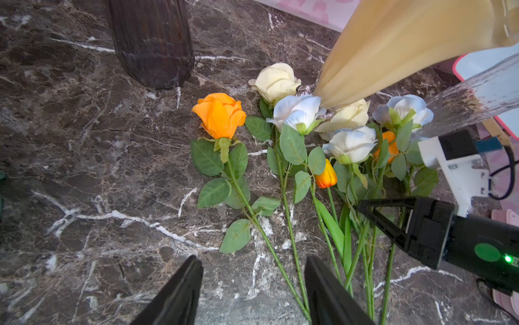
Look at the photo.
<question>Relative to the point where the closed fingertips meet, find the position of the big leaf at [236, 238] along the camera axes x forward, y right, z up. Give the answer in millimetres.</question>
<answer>(161, -24, -51)</answer>
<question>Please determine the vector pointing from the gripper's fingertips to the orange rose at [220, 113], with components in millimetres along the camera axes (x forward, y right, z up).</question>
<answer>(148, -44, 111)</answer>
